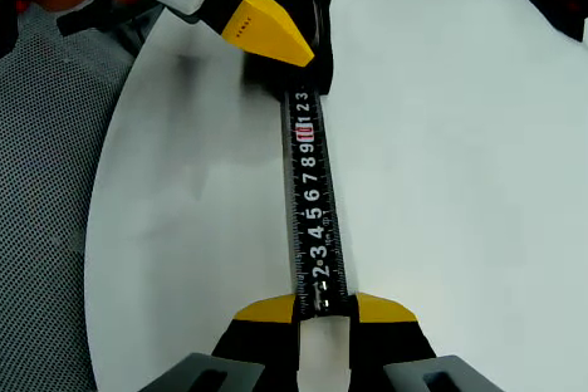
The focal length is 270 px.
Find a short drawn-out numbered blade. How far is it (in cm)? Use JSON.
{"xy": [321, 289], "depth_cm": 10.7}
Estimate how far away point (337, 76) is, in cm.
19.2
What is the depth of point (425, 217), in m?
0.14
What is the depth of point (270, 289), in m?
0.13
